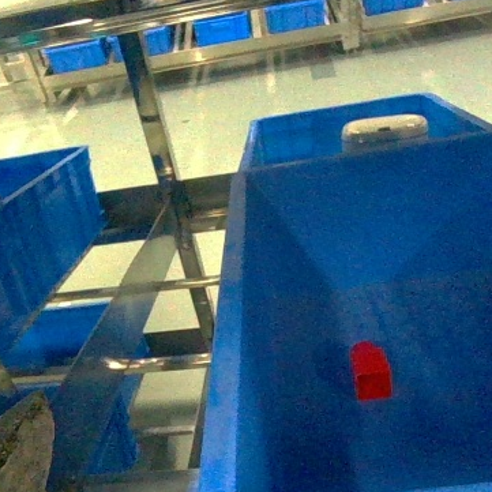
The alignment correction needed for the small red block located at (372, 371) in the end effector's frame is 11.7 cm right and 24.8 cm down.
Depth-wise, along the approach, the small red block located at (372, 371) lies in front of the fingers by 32.0 cm.
